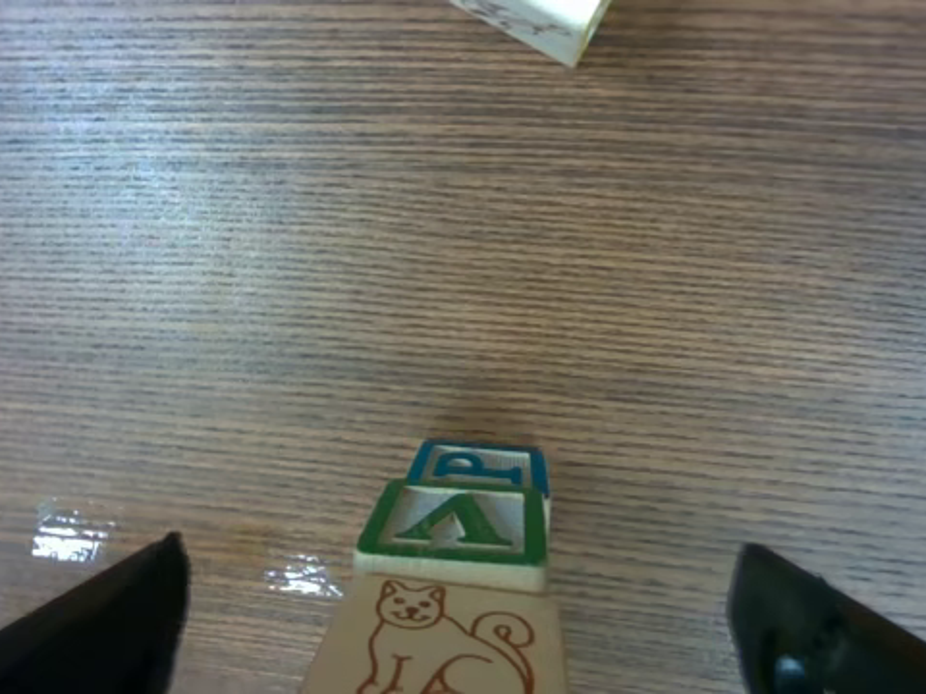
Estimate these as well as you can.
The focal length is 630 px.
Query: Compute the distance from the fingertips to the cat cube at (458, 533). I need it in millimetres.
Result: about 9 millimetres
